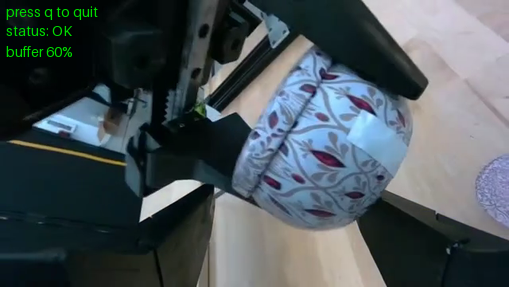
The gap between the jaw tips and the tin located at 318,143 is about 0.048 meters.
